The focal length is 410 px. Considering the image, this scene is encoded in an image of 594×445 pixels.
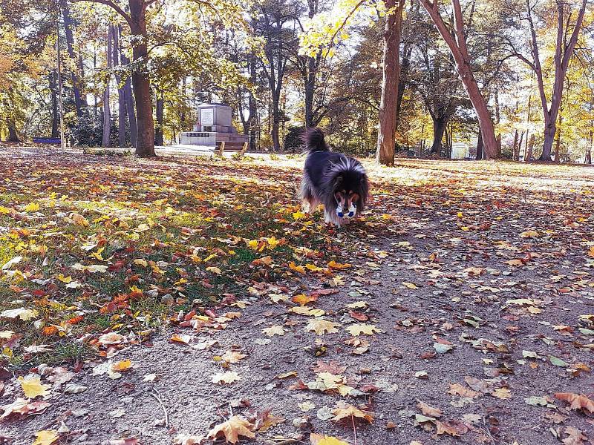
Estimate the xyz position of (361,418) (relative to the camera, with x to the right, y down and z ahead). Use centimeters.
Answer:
(34, 104, 220)

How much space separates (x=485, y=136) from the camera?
67.1 ft

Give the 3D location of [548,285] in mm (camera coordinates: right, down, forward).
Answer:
(2532, 632, 4176)

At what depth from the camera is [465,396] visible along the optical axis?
95.1 inches

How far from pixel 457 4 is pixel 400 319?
1853 cm

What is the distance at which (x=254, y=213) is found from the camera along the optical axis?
21.1ft

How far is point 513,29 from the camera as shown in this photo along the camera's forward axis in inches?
1008

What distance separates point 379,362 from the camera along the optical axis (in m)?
2.77

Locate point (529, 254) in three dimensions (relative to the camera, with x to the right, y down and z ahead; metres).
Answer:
(2.85, 0.40, 5.09)

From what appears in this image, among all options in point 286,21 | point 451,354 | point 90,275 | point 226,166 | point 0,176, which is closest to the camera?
point 451,354

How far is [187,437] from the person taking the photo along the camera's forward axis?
204cm

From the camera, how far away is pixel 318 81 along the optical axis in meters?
31.4

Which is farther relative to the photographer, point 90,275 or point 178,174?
point 178,174

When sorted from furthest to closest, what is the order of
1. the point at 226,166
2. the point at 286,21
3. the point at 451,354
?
the point at 286,21
the point at 226,166
the point at 451,354

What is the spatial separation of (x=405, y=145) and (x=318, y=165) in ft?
97.5

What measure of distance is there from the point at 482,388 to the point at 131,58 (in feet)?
56.2

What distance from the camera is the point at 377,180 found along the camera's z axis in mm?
11180

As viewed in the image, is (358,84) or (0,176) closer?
(0,176)

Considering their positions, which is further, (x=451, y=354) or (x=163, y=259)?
(x=163, y=259)

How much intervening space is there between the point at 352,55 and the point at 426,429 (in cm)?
2833

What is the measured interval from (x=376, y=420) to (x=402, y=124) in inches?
1186

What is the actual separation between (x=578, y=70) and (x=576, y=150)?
33.5 meters

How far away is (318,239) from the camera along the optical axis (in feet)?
18.1
